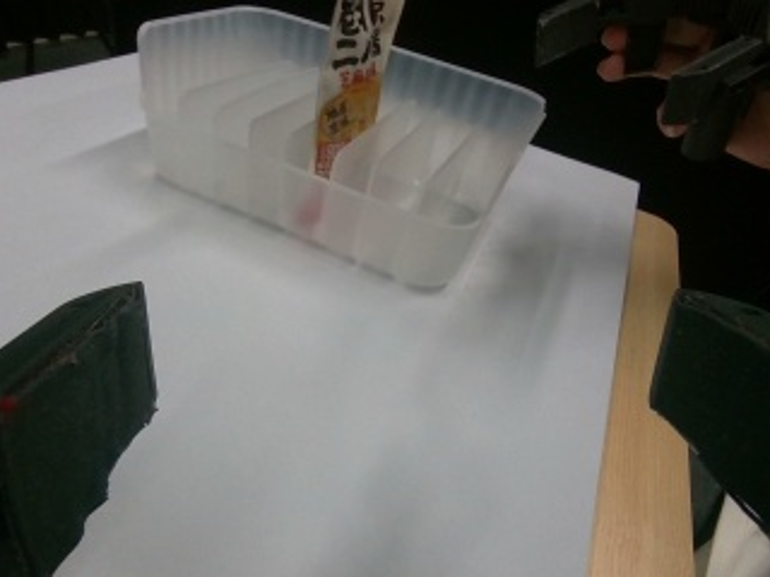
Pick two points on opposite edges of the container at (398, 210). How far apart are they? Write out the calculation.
Actual span ≈ 24.9 cm
Edges: (143, 82), (496, 196)
Span in the image = √((496 − 143)² + (196 − 82)²) = 371 px
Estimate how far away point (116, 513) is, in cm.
18.0
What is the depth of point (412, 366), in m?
0.260
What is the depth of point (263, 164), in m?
0.296
